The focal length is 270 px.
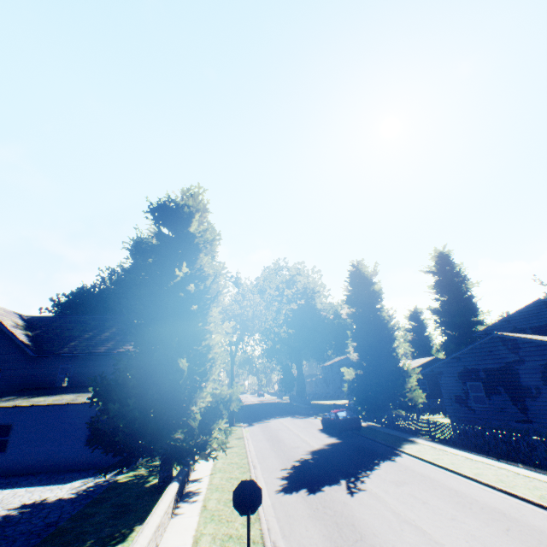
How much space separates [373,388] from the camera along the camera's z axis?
78.7 feet

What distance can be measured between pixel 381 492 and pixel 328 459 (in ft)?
17.2

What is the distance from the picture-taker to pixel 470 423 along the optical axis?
19.9m

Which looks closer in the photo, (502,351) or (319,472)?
(319,472)

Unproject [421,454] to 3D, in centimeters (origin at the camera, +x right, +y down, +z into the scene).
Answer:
(812, 989, 1497)

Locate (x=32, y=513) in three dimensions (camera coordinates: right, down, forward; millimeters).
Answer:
(-8797, 8766, 10000)

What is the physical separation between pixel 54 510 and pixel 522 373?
25.5 meters

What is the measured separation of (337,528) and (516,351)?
17566 mm

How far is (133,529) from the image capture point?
27.9 feet

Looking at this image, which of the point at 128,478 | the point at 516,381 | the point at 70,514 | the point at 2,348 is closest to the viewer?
the point at 70,514

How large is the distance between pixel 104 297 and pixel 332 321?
40137 millimetres

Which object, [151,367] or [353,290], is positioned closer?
[151,367]

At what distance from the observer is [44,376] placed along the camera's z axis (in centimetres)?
2125

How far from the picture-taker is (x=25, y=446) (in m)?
15.6

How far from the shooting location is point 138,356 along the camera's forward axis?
41.4 feet

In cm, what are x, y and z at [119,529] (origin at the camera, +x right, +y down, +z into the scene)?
(-483, 801, 855)

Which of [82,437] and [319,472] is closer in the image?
[319,472]

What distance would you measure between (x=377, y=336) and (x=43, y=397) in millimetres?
25747

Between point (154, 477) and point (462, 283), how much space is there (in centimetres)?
5123

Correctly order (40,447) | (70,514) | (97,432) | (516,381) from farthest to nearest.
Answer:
(516,381) > (40,447) > (97,432) > (70,514)

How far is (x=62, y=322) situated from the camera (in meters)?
26.4

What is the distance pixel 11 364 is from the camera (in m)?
21.2

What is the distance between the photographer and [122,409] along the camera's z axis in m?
10.8
